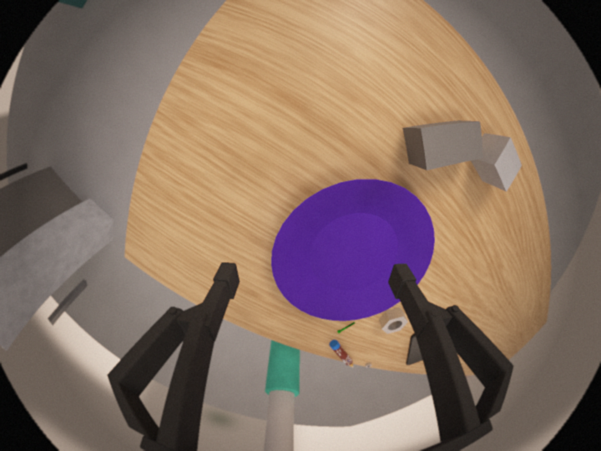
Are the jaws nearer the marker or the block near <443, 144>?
The block.
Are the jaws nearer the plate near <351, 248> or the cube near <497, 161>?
The plate.
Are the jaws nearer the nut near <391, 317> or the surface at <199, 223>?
The surface at <199, 223>.
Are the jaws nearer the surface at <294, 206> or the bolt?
The surface at <294, 206>.
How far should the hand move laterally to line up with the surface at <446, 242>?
188 mm right.
